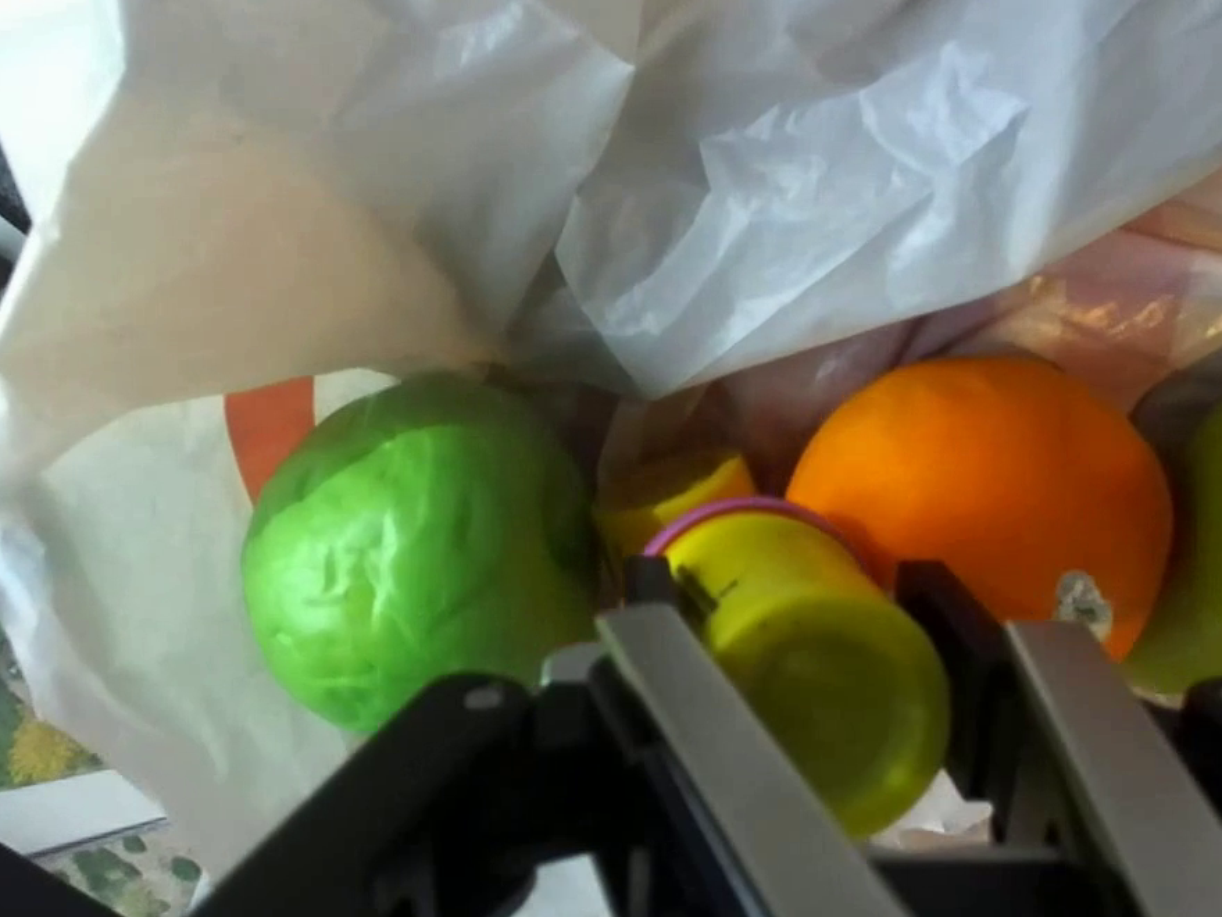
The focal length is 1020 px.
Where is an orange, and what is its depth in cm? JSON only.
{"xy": [972, 466], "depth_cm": 18.2}
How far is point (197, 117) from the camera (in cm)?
15.7
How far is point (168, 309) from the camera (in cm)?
17.8
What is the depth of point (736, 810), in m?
0.09
